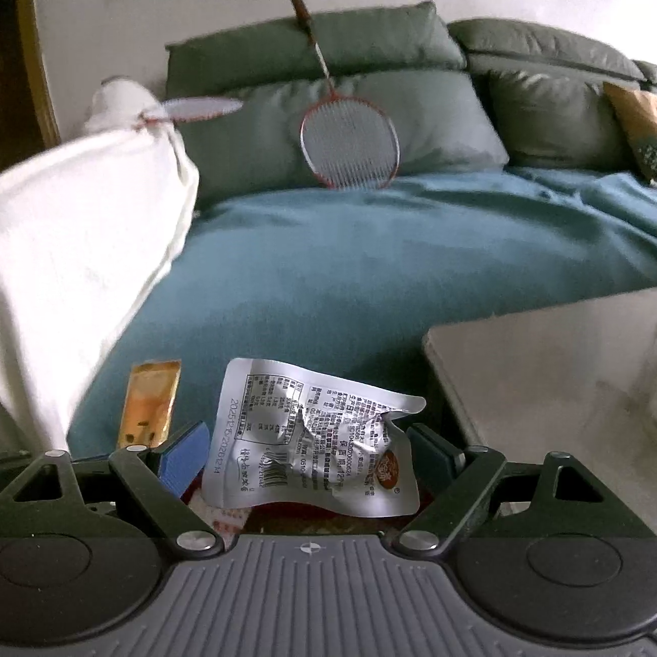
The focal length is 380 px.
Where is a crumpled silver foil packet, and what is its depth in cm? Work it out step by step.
Location: (312, 428)
Edge pixels: (309, 505), (318, 372)
Size in the image = √((318 − 309)² + (505 − 372)²) = 133 px
True size ≈ 4.9 cm
Depth = focal length × true size ÷ size in the image = 380 × 4.9 ÷ 133 = 14.0 cm
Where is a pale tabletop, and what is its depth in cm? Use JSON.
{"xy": [563, 393], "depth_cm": 21.2}
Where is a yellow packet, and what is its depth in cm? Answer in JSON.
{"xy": [150, 400], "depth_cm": 22.4}
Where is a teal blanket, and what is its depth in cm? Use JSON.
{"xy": [385, 264], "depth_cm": 37.9}
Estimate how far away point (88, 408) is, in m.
0.328
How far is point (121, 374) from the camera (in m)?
0.331
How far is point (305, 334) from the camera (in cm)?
32.0
